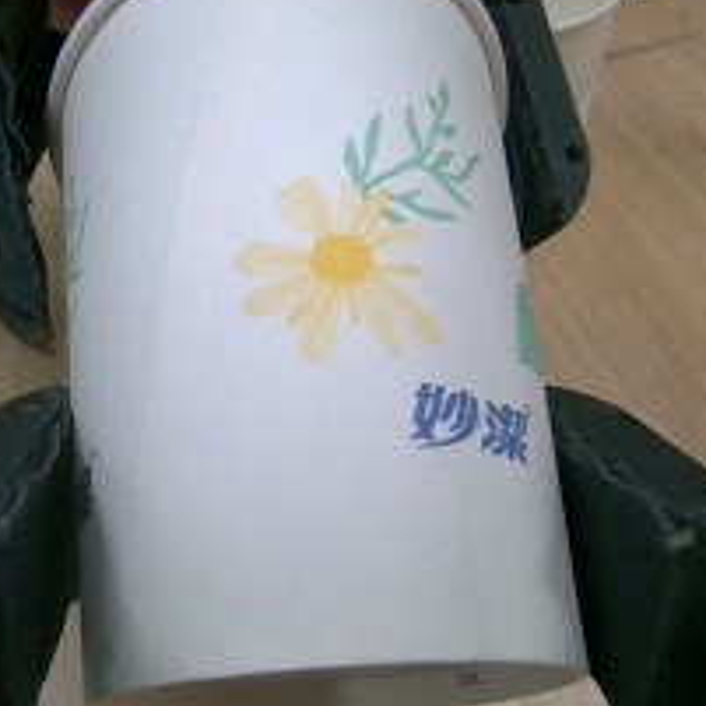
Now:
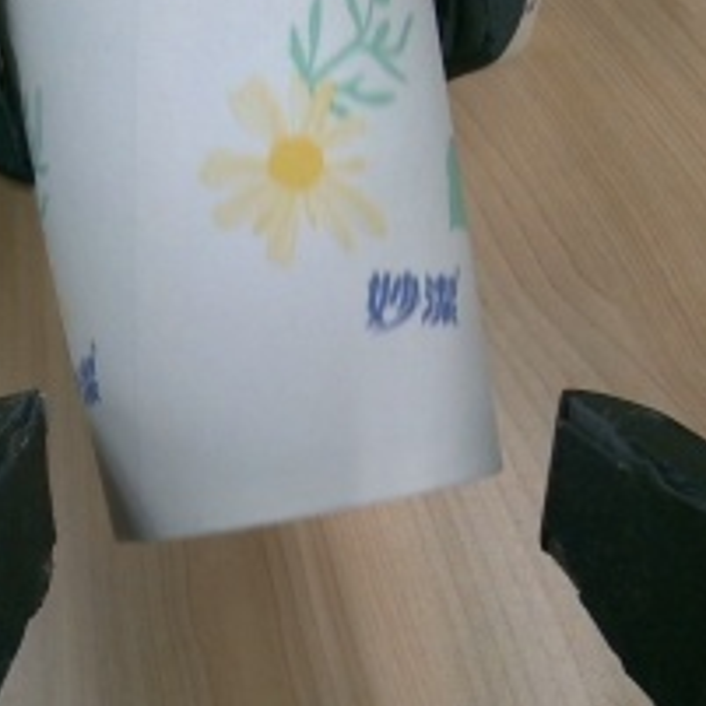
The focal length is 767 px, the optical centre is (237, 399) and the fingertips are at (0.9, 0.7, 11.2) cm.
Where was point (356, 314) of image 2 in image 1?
[400, 422]
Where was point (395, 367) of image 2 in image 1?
[445, 491]
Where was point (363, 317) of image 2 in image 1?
[408, 427]
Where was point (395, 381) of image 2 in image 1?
[445, 508]
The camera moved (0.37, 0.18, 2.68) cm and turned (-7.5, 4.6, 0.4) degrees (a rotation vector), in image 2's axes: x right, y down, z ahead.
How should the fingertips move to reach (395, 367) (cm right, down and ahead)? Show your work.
In image 1: (445, 491)
Lens distortion: small, but the point shifts too little to triangulate reliably
Depth by eye ~ 10.1 cm
Right of the camera = (x - centre x) * depth / focal length = (395 - 237) * 10.1 / 767 = 2.1 cm
Down from the camera = (y - centre y) * depth / focal length = (367 - 399) * 10.1 / 767 = -0.4 cm
Offset = (right, down, depth) - fingertips = (2.1, -0.4, 10.1) - (0.9, 0.7, 11.2) = (1.2, -1.1, -1.1) cm
Is that point where the fingertips would close? maybe
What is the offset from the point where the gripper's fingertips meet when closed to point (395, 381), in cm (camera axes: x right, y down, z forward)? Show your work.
In image 1: (445, 508)
Lens distortion: small, but the point shifts too little to triangulate reliably
Depth by eye ~ 10.1 cm
Right of the camera = (x - centre x) * depth / focal length = (395 - 237) * 10.1 / 767 = 2.1 cm
Down from the camera = (y - centre y) * depth / focal length = (381 - 399) * 10.1 / 767 = -0.2 cm
Offset = (right, down, depth) - fingertips = (2.1, -0.2, 10.1) - (0.9, 0.7, 11.2) = (1.2, -0.9, -1.1) cm
Is that point where the fingertips would close? maybe
